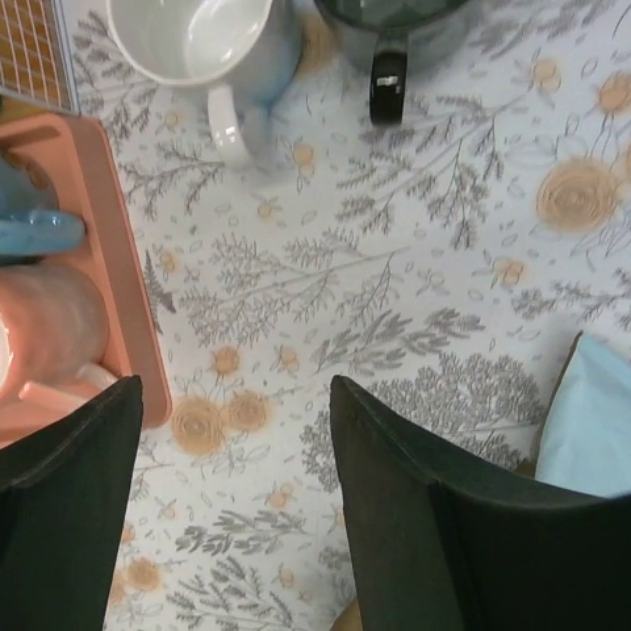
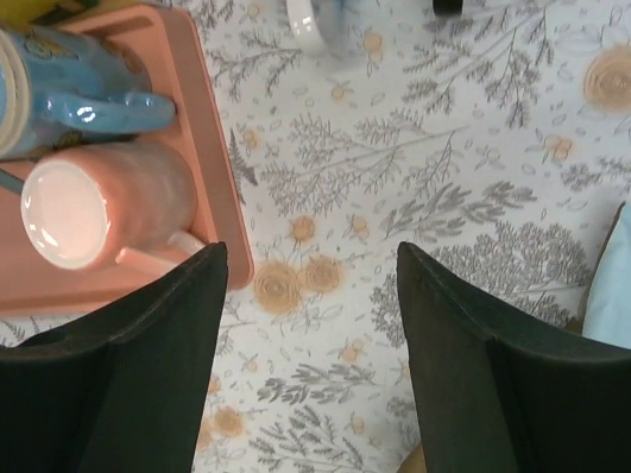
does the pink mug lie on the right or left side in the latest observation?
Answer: left
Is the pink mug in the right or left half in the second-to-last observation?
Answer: left
